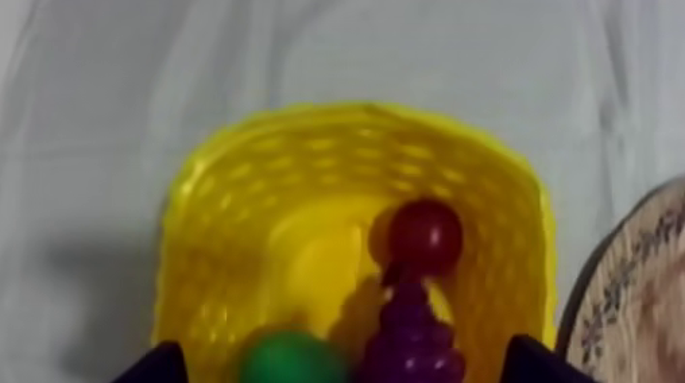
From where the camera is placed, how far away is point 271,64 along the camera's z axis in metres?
0.379

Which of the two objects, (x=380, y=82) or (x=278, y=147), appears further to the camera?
(x=380, y=82)

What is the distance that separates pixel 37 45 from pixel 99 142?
0.429 ft

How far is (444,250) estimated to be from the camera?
30.2 cm

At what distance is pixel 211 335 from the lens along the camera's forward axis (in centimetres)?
27.5

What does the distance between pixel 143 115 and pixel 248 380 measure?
0.696 ft

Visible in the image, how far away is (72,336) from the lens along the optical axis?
33.0 centimetres

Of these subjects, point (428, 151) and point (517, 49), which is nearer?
point (428, 151)

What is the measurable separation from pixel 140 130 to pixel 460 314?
260mm

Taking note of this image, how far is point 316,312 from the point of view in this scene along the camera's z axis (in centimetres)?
33.2

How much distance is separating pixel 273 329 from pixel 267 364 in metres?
0.053

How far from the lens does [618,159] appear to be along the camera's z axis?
0.343 metres

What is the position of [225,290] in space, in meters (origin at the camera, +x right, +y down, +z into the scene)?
(-0.067, 0.057, 0.294)

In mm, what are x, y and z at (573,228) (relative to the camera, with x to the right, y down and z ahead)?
(159, 24, 334)

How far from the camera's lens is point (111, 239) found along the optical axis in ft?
1.136

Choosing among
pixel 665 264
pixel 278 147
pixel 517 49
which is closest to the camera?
pixel 278 147

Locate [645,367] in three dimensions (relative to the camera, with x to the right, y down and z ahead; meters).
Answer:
(0.209, 0.118, 0.299)

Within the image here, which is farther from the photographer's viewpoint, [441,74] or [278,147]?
[441,74]

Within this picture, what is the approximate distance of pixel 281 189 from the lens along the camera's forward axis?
0.312 m

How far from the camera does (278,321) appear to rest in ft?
1.080

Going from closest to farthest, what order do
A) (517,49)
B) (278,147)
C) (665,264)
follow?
(278,147)
(665,264)
(517,49)

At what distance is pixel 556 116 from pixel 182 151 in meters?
0.270

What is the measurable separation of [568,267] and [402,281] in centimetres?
11.7
